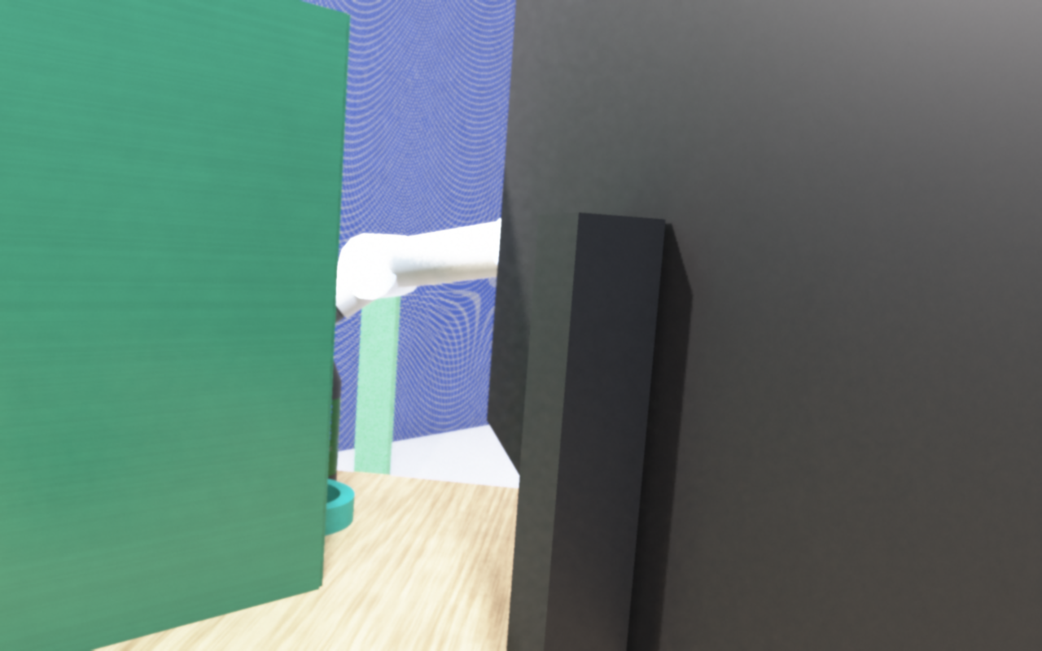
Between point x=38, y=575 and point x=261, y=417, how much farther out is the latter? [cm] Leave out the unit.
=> 8.3
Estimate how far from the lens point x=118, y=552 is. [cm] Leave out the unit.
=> 51.0
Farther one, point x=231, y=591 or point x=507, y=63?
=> point x=507, y=63
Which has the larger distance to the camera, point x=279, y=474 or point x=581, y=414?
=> point x=279, y=474
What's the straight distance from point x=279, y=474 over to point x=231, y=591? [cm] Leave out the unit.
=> 8.4
